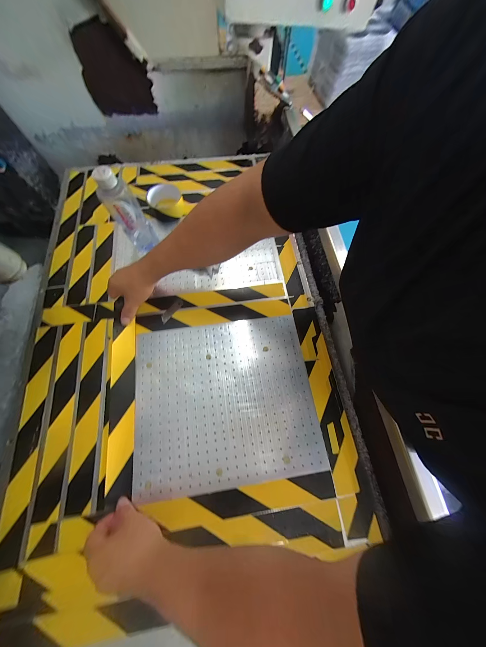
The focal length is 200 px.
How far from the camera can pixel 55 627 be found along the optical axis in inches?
10.86

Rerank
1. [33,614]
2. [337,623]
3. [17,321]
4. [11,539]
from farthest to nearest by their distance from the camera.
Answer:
1. [17,321]
2. [11,539]
3. [33,614]
4. [337,623]

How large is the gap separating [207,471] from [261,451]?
9.6cm

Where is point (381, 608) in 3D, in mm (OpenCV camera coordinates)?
(105, 215, 154)

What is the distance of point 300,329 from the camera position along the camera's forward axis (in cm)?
43.7

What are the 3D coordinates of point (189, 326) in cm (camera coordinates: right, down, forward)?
(-11.2, 0.6, 43.4)

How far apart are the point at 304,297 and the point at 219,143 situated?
0.705 meters

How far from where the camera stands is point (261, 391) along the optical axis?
0.392 metres

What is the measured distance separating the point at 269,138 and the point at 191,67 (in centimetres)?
26.9

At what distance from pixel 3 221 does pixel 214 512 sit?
3.688 feet

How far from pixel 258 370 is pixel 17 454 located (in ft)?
1.430

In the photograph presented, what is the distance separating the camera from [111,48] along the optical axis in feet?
1.768

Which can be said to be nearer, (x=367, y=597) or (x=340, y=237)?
(x=367, y=597)

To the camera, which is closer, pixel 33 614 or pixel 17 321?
pixel 33 614

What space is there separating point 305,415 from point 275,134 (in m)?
0.798

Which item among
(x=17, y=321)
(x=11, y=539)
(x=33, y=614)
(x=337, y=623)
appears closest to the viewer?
(x=337, y=623)

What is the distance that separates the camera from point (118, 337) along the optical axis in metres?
0.401

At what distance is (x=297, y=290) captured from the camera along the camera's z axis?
0.467m

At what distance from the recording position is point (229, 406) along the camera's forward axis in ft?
1.253

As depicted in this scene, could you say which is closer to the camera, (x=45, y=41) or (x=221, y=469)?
(x=221, y=469)

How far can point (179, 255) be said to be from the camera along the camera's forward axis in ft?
1.075

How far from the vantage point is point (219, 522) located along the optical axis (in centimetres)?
32.2

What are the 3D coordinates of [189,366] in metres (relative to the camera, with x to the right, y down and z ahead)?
(-0.106, 0.085, 0.405)
